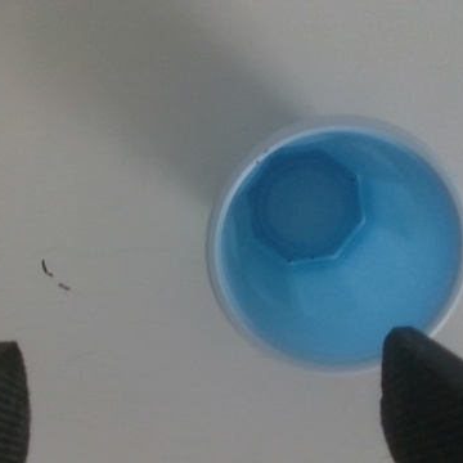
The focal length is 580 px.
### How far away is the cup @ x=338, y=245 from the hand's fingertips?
From the end effector fingertips to the cup @ x=338, y=245 it is 12.4 centimeters.

